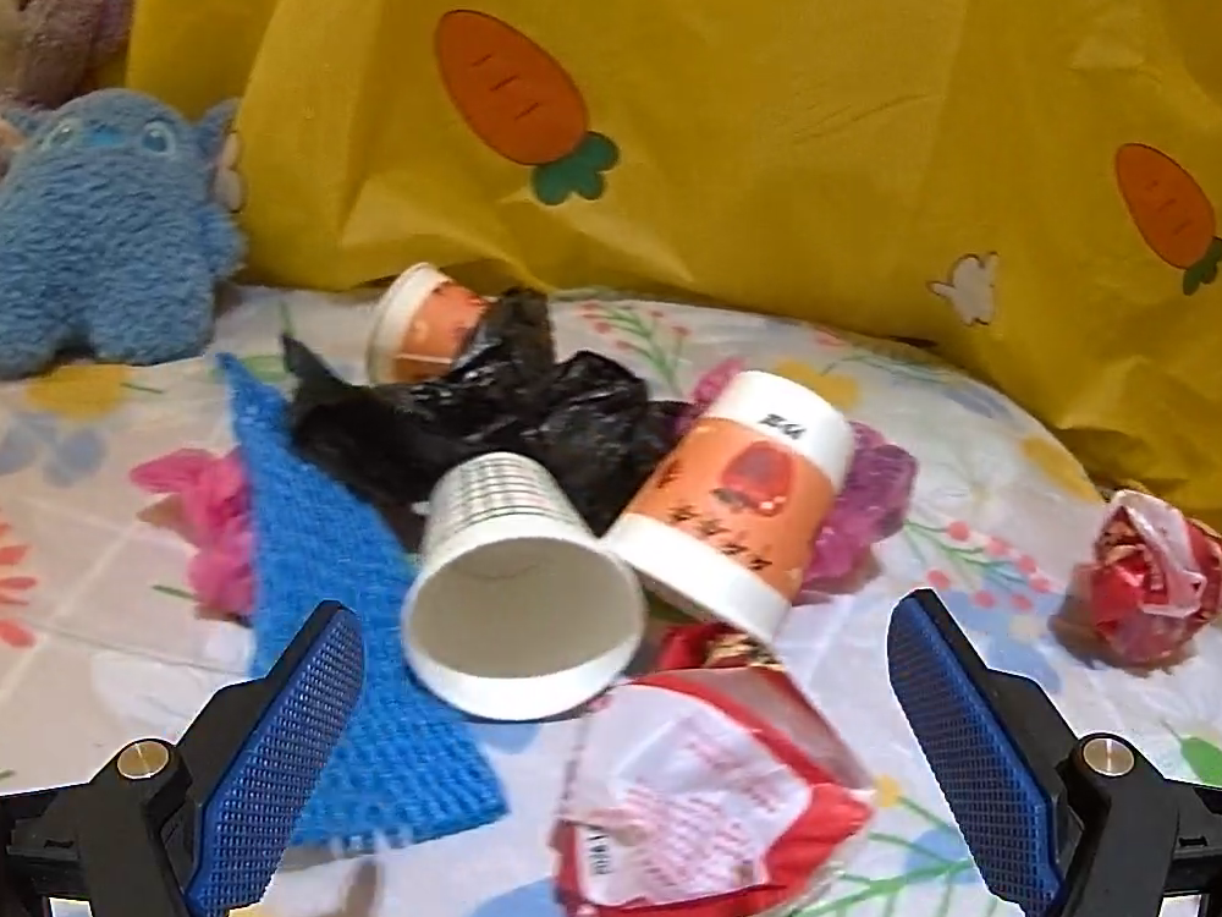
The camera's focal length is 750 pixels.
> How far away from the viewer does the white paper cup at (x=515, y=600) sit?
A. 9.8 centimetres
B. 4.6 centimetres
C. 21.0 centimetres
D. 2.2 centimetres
C
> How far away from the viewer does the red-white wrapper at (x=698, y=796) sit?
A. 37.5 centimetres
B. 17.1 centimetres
B
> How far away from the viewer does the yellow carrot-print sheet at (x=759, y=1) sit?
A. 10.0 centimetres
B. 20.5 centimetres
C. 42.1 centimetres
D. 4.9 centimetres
C
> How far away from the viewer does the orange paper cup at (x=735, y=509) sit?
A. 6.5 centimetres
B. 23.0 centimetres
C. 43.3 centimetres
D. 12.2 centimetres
B
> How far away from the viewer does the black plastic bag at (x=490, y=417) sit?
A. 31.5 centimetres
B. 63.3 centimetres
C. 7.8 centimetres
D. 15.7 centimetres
A
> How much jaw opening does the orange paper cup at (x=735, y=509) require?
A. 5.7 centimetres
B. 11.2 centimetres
A
